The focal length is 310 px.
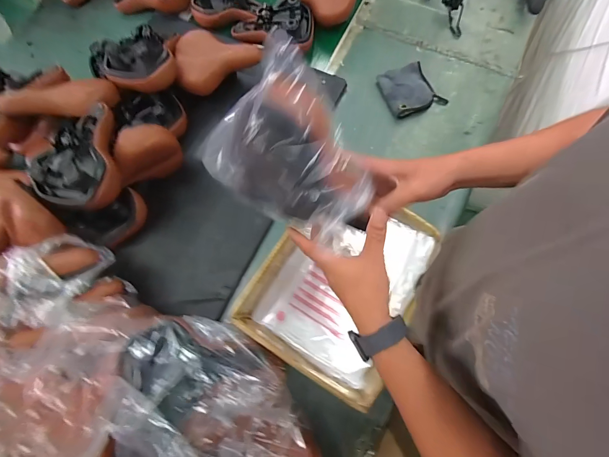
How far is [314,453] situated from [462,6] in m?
1.279

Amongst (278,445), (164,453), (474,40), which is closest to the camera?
(164,453)

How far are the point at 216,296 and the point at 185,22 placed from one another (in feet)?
2.989

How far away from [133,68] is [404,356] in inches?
36.63

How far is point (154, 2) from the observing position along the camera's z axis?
3.335ft

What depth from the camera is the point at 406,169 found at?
0.422m

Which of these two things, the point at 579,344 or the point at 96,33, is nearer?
the point at 579,344

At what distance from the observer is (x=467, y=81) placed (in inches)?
36.89

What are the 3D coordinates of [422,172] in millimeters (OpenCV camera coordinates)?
(156, -73, 415)

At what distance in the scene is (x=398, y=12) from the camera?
102.1cm

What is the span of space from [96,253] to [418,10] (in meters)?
1.170

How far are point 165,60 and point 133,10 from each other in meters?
0.400

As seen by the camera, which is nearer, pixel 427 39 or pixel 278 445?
pixel 278 445

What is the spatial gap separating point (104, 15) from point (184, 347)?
1.300 metres

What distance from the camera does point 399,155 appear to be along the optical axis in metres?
0.892

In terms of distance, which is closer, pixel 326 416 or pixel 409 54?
pixel 326 416

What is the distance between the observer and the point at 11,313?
0.664 m

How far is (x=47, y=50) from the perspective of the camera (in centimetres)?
108.2

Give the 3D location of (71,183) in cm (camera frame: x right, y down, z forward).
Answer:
(-49.1, -9.4, 66.4)

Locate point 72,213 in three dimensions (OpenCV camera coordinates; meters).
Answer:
(-0.524, -0.034, 0.710)

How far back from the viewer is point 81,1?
1100 millimetres

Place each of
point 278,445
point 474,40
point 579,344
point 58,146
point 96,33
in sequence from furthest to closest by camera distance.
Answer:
1. point 96,33
2. point 474,40
3. point 58,146
4. point 278,445
5. point 579,344

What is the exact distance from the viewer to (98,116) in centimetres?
75.0
